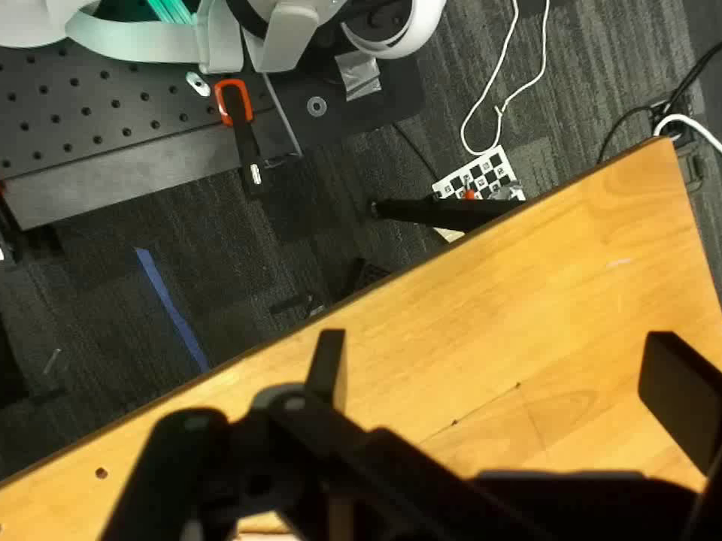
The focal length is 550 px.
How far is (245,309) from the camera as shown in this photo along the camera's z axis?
1350mm

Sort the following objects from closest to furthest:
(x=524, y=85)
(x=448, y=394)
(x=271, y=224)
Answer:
(x=448, y=394) → (x=271, y=224) → (x=524, y=85)

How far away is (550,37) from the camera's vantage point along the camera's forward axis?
4.688 ft

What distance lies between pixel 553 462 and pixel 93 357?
110.7 centimetres

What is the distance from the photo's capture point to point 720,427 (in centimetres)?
12.0

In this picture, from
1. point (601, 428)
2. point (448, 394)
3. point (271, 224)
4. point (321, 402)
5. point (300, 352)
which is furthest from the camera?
point (271, 224)

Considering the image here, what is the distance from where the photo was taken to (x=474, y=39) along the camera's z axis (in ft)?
4.546

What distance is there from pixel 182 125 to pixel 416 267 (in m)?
0.260

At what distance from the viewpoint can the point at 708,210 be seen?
158.2cm

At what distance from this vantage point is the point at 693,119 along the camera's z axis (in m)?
1.545

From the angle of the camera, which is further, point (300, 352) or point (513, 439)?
point (513, 439)

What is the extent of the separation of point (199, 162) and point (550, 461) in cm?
44.0

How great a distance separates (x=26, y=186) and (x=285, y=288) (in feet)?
2.848

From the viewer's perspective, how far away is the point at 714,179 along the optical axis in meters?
1.572

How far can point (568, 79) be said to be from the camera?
1459 millimetres

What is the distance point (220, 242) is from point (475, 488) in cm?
127.6

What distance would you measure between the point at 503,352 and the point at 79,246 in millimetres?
1059

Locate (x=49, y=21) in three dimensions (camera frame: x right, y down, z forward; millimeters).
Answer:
(-250, -201, 460)

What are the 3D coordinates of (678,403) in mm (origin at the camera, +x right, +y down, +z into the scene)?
(81, 34, 136)

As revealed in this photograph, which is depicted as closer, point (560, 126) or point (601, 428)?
point (601, 428)

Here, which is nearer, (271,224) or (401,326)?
(401,326)

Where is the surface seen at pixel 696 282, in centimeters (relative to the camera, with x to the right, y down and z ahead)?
(32.7, 1.1, 52.1)

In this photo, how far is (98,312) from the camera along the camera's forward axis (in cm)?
127.4
